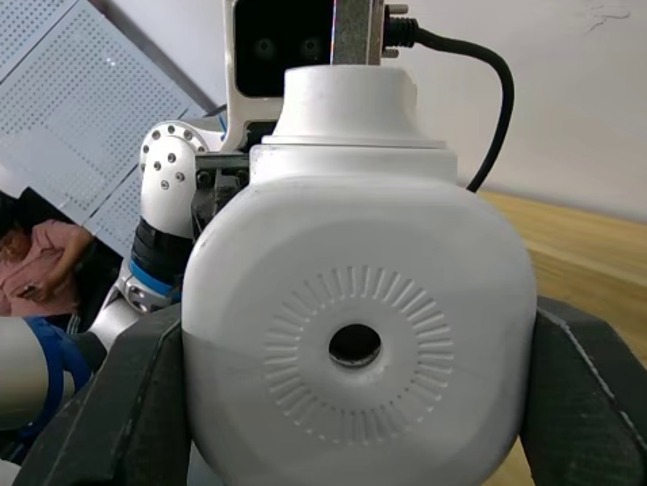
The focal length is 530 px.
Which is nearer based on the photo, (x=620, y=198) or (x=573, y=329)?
(x=573, y=329)

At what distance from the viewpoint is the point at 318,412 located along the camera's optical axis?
84 millimetres

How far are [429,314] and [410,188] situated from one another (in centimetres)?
2.0

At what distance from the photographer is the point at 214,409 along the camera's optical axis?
3.26 inches

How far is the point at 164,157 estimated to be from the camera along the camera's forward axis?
31.1 centimetres

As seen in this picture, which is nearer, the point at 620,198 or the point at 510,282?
the point at 510,282

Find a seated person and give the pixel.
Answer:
(26, 271)

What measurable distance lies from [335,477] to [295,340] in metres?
0.024

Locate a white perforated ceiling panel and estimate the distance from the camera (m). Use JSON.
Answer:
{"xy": [0, 62], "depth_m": 1.086}

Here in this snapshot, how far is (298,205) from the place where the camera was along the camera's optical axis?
80 millimetres

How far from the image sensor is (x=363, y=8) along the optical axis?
0.097 meters

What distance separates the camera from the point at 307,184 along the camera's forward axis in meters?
0.081

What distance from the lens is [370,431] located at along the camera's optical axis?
0.085 metres

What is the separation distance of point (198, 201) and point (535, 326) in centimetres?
15.7

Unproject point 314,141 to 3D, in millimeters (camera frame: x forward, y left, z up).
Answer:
(86, 1, 16)

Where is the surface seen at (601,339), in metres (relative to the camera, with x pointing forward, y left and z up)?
(0.075, -0.039, -0.014)

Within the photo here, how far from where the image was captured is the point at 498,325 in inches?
3.27

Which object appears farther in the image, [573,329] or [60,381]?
[60,381]
